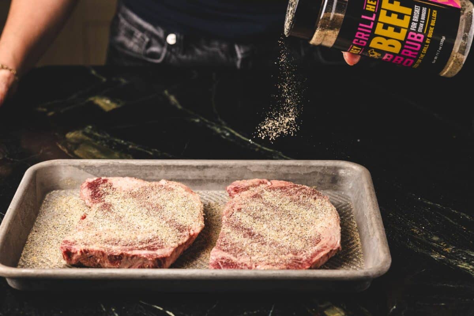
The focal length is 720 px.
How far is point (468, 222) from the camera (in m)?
0.785
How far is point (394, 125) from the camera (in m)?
0.958
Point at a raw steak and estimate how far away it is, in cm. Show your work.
Location: (133, 223)
Opposite edges: (63, 240), (203, 209)
Span in the image = sqrt((203 - 63)**2 + (240 - 209)**2) = 143 px
True span ~ 14.5 cm
Distance = focal length * true span / span in the image = 720 * 14.5 / 143 = 73.0 cm
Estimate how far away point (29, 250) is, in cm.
73.2
